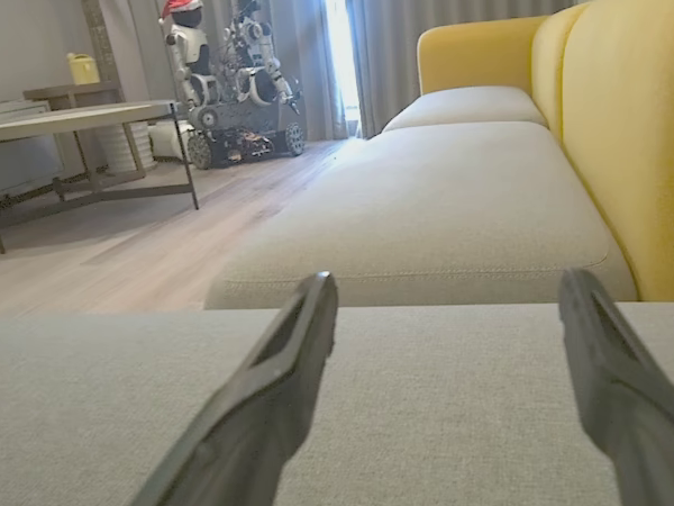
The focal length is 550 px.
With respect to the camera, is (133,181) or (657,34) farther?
(133,181)

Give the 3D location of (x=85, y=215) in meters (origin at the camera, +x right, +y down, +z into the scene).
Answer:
(-1.108, -0.171, 2.718)

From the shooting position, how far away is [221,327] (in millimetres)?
518

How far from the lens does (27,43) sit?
3223 millimetres

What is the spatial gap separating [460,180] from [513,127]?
59.9 centimetres

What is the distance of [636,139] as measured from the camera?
2.060 feet

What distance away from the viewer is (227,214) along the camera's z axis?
2431mm

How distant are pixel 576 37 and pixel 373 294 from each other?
3.219ft

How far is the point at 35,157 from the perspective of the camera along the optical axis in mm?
2851

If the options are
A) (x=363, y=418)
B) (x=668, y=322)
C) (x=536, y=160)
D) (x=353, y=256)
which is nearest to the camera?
(x=363, y=418)

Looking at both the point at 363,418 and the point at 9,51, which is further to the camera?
the point at 9,51

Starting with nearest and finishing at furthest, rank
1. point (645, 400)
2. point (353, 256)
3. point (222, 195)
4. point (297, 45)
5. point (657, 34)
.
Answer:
1. point (645, 400)
2. point (657, 34)
3. point (353, 256)
4. point (222, 195)
5. point (297, 45)

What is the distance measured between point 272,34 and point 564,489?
3.983 meters

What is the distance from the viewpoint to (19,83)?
10.405 feet

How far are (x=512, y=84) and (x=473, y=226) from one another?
2.242 m

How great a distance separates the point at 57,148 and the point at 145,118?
874 mm

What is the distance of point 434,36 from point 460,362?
2.797 metres

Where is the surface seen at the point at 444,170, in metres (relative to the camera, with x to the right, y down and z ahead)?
(0.197, -0.153, 1.002)

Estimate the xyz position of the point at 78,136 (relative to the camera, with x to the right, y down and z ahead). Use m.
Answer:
(-1.303, -0.598, 3.092)

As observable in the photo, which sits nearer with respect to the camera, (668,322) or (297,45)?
(668,322)

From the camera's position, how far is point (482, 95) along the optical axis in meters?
2.297

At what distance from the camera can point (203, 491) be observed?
0.069m

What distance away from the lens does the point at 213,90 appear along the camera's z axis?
3747mm
